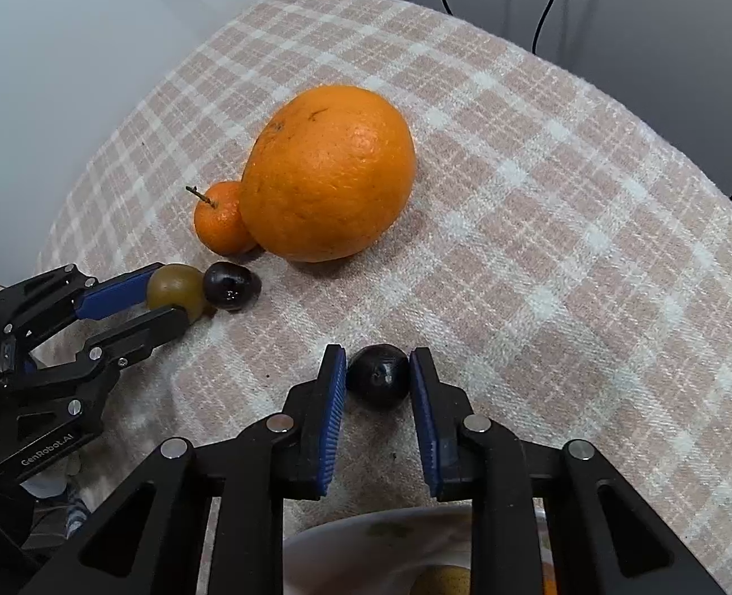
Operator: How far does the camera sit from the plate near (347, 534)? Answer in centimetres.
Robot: It's roughly 9.7 cm from the lens.
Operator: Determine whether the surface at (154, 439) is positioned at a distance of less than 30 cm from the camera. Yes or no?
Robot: Yes.
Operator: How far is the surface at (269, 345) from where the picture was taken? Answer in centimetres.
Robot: I'd say 15.4 cm.
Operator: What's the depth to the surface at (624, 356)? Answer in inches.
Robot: About 4.4 in.
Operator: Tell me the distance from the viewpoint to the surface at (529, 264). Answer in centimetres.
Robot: Its depth is about 13.1 cm.
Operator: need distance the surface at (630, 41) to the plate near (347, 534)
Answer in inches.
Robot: Roughly 15.5 in in a straight line.
